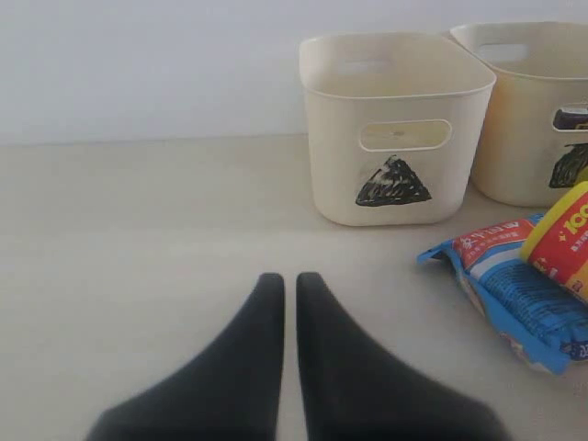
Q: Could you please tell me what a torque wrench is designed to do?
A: A torque wrench tightens a bolt or nut to a specific, controlled torque.
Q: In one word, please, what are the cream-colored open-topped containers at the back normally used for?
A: Storage
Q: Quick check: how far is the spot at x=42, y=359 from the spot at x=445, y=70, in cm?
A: Close to 48.9 cm.
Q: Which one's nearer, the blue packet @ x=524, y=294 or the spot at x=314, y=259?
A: Looks like the blue packet @ x=524, y=294.
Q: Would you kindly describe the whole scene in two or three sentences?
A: A pale table stands against a light wall, with two cream bins toward the back right, each marked with a dark patch on its front. Blue-and-red and yellow packaging lies near the right edge, while the left side of the table is empty. The dark fingers of a gripper reach in from the bottom of the view.
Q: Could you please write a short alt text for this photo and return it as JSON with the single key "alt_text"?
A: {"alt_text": "Two cream bins and some colorful packets on a pale tabletop, with a dark gripper in the foreground."}
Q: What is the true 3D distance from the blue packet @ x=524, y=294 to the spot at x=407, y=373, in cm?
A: About 28.1 cm.
